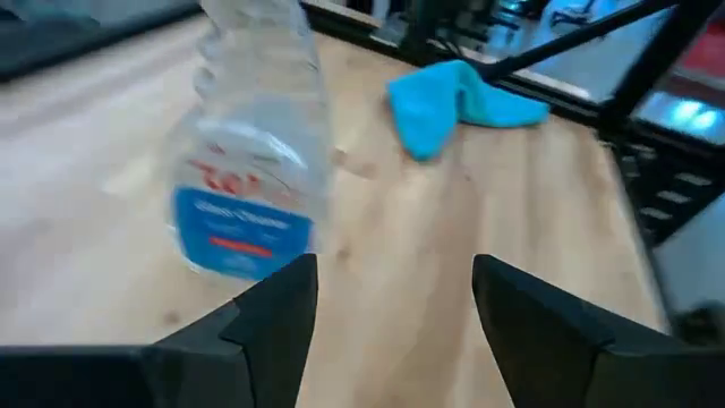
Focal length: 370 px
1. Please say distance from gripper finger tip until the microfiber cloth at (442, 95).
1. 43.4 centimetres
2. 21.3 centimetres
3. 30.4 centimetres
1. 43.4 centimetres
